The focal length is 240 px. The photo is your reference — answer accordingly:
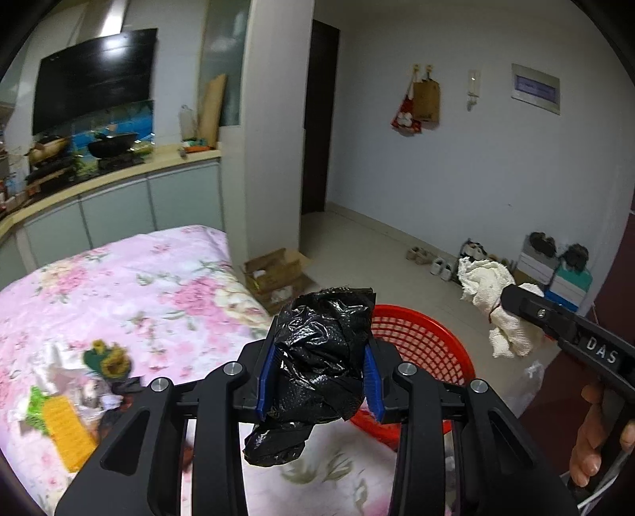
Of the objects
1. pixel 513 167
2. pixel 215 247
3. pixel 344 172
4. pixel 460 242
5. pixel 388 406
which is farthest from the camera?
pixel 344 172

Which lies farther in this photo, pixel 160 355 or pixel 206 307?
pixel 206 307

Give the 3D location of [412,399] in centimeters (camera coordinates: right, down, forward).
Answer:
(2.8, 4.0, 6.1)

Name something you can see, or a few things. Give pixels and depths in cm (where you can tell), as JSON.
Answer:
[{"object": "red mesh basket", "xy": [429, 337]}, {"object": "cloth", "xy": [488, 290], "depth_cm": 14.6}, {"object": "kitchen counter", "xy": [99, 183]}, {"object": "crumpled black plastic bag", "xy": [322, 357], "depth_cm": 9.3}, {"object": "pink floral tablecloth", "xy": [119, 286], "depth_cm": 29.6}, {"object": "yellow packet", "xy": [68, 429]}]

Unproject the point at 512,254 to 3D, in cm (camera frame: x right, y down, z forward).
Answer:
(143.0, -6.7, 137.8)

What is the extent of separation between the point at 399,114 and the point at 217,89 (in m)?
1.355

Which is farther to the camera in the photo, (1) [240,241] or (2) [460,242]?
(2) [460,242]

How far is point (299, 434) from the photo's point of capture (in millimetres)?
84

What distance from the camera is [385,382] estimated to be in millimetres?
72

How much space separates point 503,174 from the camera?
1251 mm

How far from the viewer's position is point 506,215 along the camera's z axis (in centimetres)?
133.4

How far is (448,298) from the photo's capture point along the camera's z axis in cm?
144.0

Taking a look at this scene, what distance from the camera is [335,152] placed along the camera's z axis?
7.512 feet

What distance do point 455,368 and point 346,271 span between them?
1359 millimetres

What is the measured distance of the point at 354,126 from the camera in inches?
79.12

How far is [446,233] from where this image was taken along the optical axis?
5.780ft

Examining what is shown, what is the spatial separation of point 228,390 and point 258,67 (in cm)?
109.5

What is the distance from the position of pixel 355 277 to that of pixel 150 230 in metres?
1.239
